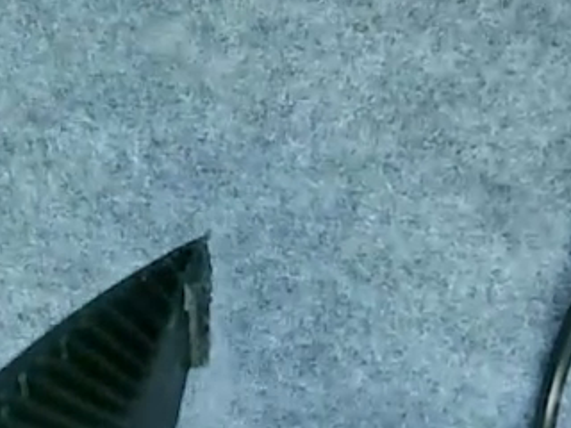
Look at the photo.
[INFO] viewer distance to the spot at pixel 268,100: 191mm
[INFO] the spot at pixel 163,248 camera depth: 206mm
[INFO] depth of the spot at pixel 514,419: 208mm
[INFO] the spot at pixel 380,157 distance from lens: 193mm
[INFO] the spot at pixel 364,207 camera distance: 197mm
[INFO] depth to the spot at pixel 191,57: 190mm
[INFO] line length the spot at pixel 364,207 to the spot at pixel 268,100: 35mm
